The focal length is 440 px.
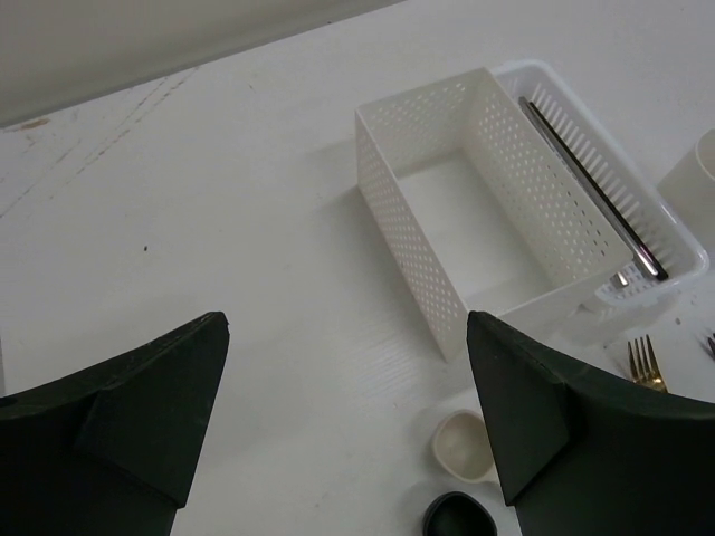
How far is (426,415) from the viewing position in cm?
33.5

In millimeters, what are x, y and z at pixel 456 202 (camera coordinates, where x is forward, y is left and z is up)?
(417, -91, 68)

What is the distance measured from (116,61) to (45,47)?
0.067m

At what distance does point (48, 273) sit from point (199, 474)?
0.765ft

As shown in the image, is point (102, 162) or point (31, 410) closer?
point (31, 410)

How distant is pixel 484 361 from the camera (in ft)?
0.416

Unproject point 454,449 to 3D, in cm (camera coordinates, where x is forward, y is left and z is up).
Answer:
(31.6, -6.8, -12.7)

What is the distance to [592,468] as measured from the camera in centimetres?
6.8

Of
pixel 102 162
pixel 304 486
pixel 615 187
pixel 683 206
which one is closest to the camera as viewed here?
pixel 304 486

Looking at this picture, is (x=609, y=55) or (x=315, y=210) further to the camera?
(x=609, y=55)

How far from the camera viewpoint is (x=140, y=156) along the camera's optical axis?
17.69 inches

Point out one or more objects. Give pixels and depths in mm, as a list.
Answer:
- square box (403, 235): 339 mm
- basket (670, 239): 366 mm

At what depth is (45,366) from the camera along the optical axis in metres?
0.355

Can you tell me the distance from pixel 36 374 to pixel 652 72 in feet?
2.267

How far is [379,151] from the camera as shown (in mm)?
323

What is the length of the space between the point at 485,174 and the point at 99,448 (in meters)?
0.403

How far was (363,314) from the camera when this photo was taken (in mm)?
372

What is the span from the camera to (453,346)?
326 millimetres
